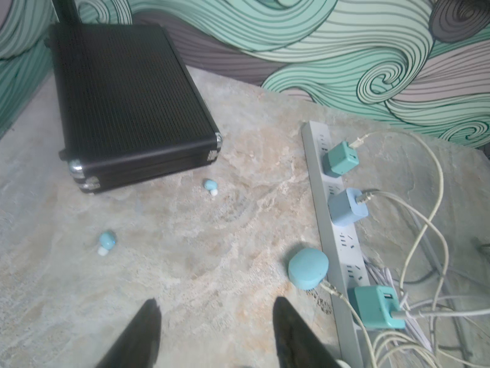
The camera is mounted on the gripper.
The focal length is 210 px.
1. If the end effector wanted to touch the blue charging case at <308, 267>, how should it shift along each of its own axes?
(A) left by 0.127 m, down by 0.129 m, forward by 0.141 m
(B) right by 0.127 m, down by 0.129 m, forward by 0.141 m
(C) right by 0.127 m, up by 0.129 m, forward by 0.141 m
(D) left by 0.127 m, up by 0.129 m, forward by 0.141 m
B
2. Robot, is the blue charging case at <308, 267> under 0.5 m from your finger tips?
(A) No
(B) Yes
B
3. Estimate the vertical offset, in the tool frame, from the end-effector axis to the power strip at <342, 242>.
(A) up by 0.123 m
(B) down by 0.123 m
B
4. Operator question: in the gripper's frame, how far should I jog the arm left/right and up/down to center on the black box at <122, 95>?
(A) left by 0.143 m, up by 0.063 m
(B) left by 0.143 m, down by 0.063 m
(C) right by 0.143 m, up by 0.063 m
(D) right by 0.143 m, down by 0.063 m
A
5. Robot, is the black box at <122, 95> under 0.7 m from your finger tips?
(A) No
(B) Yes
B
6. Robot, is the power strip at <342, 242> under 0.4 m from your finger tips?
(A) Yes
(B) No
A
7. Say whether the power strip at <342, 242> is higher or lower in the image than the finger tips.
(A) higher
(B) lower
A
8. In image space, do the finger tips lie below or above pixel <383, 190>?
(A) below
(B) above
A
